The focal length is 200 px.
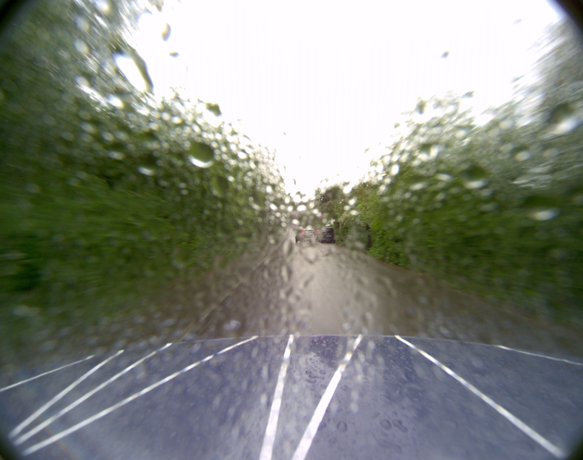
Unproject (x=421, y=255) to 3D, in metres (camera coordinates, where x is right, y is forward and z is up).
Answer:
(3.96, 6.30, -0.71)

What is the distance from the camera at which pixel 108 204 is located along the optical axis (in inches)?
169

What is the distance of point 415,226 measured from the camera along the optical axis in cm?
658

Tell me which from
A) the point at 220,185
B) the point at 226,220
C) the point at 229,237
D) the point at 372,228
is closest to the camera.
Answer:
the point at 220,185

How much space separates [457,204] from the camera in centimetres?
584

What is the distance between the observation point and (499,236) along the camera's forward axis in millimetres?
3984

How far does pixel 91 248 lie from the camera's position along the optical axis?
3078mm

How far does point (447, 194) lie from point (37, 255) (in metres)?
8.74

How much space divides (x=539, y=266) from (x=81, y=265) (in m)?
7.04

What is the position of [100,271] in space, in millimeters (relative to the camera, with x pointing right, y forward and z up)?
(-3308, 3522, -672)

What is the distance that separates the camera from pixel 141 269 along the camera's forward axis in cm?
462

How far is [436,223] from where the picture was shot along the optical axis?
547 centimetres

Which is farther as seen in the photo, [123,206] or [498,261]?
[123,206]

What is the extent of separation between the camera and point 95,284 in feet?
10.5

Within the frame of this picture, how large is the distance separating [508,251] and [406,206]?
532 cm

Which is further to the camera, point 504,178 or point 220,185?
point 220,185

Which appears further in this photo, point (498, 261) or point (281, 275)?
point (281, 275)

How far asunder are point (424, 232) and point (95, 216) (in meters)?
7.78

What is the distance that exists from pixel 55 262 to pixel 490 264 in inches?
288

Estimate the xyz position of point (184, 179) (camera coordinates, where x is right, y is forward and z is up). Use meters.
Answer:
(-3.03, 5.72, 1.49)

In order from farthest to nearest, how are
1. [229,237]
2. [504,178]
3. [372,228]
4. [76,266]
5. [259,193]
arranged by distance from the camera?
[259,193], [372,228], [229,237], [504,178], [76,266]

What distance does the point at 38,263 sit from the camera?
2.70 metres

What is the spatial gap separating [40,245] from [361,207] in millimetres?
12675
